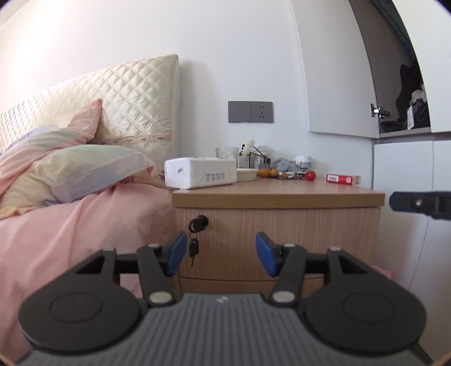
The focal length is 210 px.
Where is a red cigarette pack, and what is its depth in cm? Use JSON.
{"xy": [343, 179], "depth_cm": 45.3}
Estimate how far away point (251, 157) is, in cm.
71.1
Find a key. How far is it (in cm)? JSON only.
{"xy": [194, 245], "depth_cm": 32.8}
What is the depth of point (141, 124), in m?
0.626
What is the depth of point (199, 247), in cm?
35.4
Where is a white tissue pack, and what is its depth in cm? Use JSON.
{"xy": [201, 172], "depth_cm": 38.6}
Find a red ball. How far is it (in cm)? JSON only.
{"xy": [311, 175], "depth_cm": 53.8}
